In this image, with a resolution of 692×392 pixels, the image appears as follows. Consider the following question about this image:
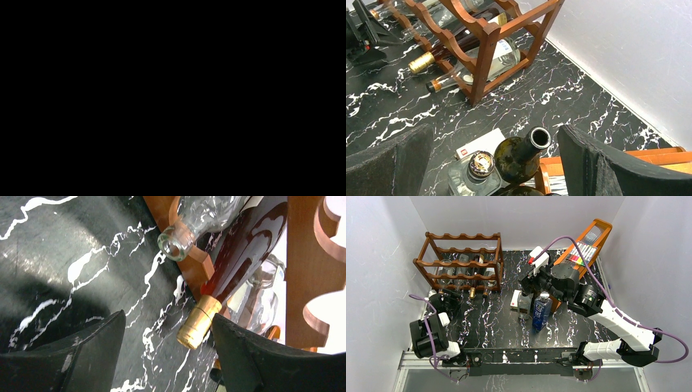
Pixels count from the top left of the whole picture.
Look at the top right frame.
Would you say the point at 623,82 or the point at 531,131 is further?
the point at 623,82

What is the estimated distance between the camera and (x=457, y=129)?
0.552 m

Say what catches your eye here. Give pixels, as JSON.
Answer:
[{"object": "square clear bottle", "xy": [476, 176]}]

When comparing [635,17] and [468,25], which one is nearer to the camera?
[468,25]

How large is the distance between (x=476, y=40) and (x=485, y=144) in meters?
0.289

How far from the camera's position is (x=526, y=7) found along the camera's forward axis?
2.584 feet

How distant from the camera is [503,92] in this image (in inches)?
25.09

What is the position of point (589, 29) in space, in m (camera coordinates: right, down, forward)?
(0.207, -0.202, 0.691)

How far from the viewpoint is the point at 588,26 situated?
2.260 feet

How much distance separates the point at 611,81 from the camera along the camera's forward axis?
740mm

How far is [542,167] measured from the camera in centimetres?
38.3

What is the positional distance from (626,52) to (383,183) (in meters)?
0.695

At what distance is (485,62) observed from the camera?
43.9 centimetres

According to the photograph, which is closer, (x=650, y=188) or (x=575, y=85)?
(x=650, y=188)

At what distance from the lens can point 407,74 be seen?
1.924 feet

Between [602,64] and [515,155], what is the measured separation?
51.6 cm

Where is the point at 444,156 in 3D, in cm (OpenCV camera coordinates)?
(-17.0, 13.3, 51.4)

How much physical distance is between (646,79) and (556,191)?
465 millimetres
